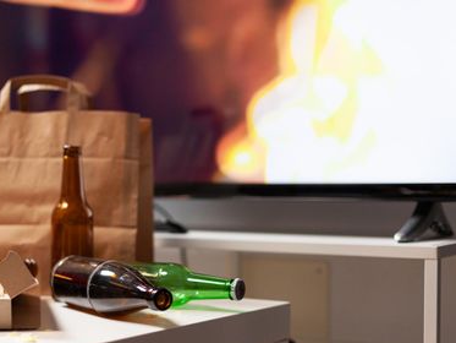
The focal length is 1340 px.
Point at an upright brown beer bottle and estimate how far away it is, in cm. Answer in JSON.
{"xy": [71, 211], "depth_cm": 205.5}
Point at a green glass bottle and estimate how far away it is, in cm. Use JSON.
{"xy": [190, 283], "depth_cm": 184.5}
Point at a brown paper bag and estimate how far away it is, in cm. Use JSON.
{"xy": [28, 175], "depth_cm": 216.0}
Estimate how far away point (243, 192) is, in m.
2.477
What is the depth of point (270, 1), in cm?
241.1
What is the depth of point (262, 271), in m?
2.707
